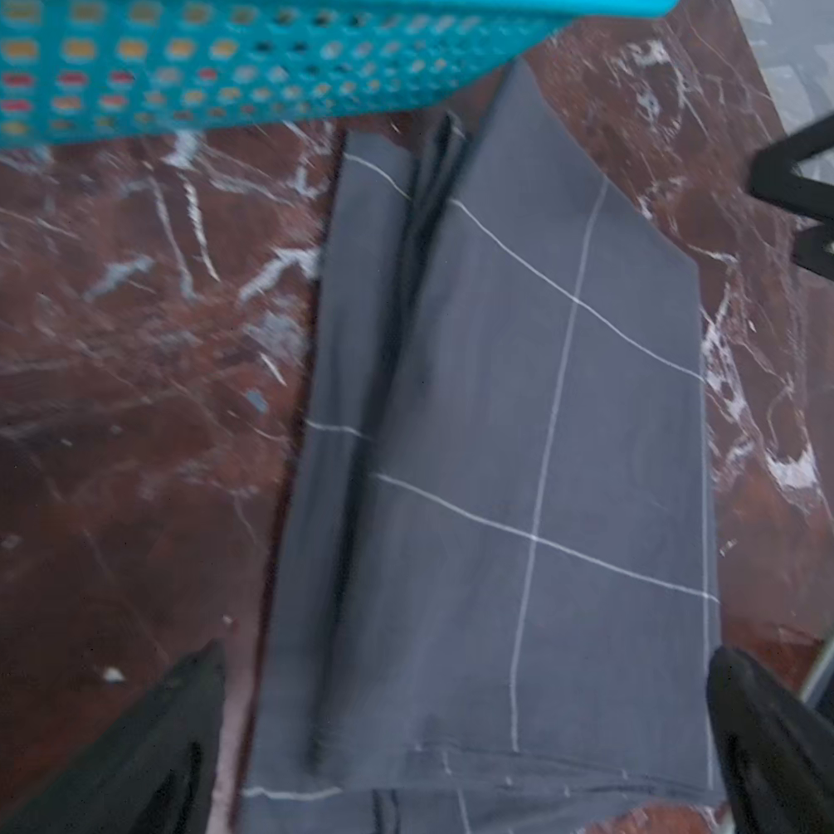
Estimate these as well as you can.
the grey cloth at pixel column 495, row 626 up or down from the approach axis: Down.
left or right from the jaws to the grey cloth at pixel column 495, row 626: Right.
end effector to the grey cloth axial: 7cm.
